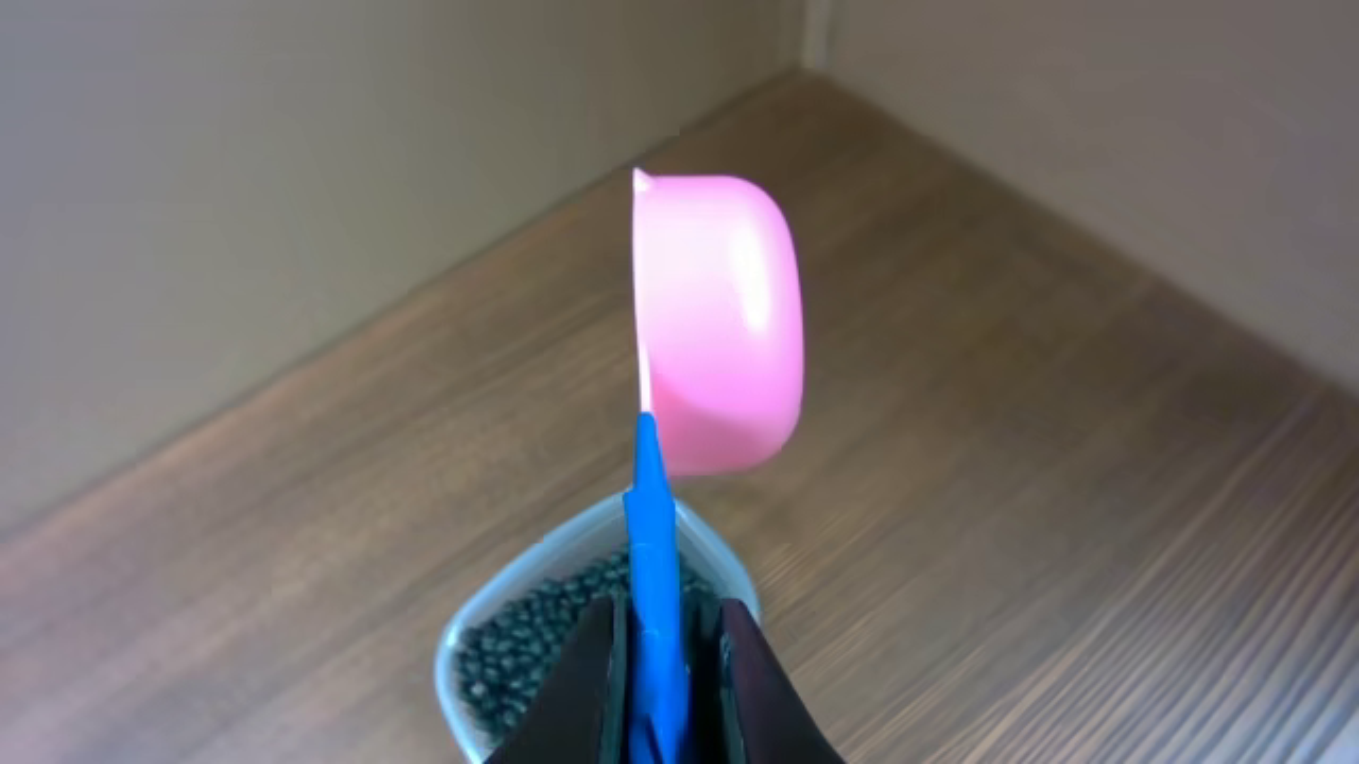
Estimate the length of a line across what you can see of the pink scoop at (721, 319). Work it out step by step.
Physical size ≈ 3.1 cm
Edge pixels: (638, 324), (799, 316)
Size in pixels = sqrt((799 - 638)^2 + (324 - 316)^2) = 161 px
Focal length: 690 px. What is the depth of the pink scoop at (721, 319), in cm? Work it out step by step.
Distance from the camera = focal length * physical size / size in pixels = 690 * 3.1 / 161 = 13.3 cm
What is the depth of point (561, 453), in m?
0.489
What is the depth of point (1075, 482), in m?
0.442
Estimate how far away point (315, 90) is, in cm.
43.4
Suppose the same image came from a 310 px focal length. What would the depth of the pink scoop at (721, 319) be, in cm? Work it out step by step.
Distance from the camera = focal length * physical size / size in pixels = 310 * 3.1 / 161 = 6.0 cm
